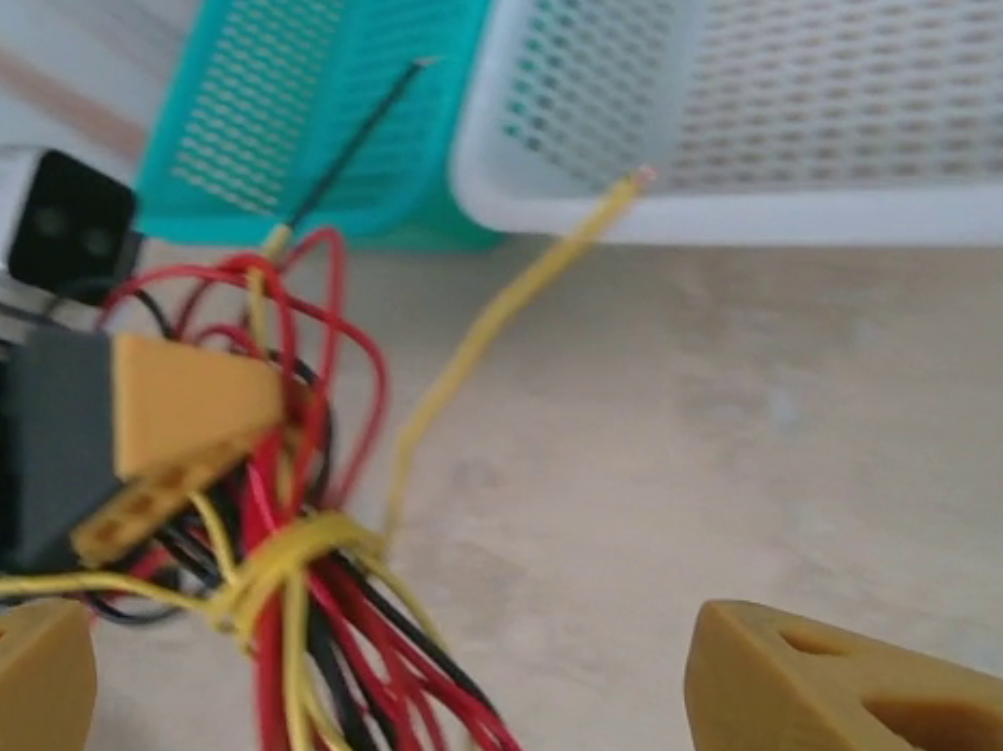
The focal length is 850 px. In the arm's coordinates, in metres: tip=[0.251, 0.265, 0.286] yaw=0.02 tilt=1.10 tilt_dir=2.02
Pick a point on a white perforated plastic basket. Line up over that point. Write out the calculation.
White perforated plastic basket: pixel (812, 18)
Going straight down, the gripper lands at: (920, 730)
Gap right in the image ≈ 0.035 m, ignoring height (the point only appears left of the landing spot because of the viewpoint)
Gap up in the image ≈ 0.292 m
Image right, in the arm's axes = (cos(yaw), sin(yaw)) = (cos(0.02), sin(0.02)) = (1.000, 0.020)
Image up, in the arm's axes = (-sin(yaw), cos(yaw)) = (-0.020, 1.000)
Move = gap right × image right + gap up × image up = 0.035 × (1.000, 0.020) + 0.292 × (-0.020, 1.000) = (0.029, 0.293) m
Goal = tip + move = (0.251, 0.265) + (0.029, 0.293) = (0.280, 0.558) m
Length of the move = √(0.029² + 0.293²) = 0.294 m
Lined up to begin with (within 0.02 m)? 0.294 ≥ 0.02, so no
